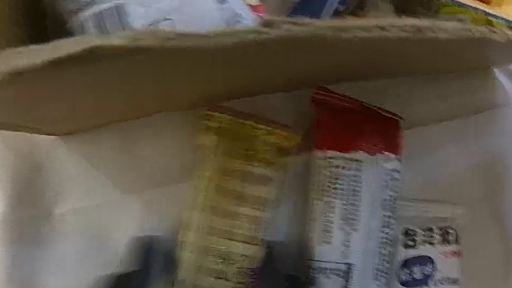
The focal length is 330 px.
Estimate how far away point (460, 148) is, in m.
0.134
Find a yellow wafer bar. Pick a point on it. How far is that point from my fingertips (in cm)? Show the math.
Where the fingertips would meet: pixel (206, 251), depth ~ 13.1 cm
Yellow wafer bar: pixel (229, 227), depth ~ 11.4 cm
Ahead = object depth - fingertip depth = 11.4 - 13.1 = -1.7 cm
Right of the fingertips ~ 0.8 cm
Down from the fingertips ~ -1.3 cm
Total distance = sqrt(ahead**2 + right**2 + down**2) = sqrt((-1.7)**2 + 0.8**2 + (-1.3)**2) = 2.3 cm
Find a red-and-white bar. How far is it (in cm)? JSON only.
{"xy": [354, 208], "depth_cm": 11.2}
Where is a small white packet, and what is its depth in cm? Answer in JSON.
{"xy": [425, 271], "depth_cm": 10.8}
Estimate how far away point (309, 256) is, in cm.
11.2
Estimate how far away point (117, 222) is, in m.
0.118
